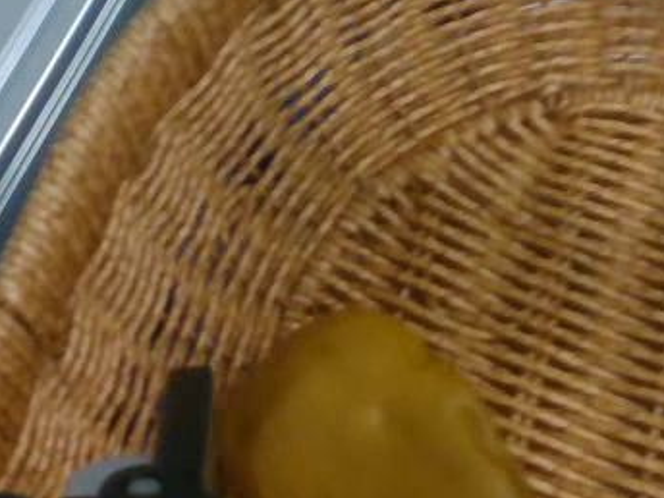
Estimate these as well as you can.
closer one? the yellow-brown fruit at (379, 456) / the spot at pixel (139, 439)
the yellow-brown fruit at (379, 456)

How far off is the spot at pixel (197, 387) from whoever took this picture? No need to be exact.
about 160 mm

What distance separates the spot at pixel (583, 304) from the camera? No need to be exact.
about 286 mm

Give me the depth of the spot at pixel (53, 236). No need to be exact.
about 228 mm

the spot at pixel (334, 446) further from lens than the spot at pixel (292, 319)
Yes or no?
no

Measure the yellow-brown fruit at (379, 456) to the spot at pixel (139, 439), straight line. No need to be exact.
about 64 mm

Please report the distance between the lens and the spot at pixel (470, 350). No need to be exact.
about 284 mm

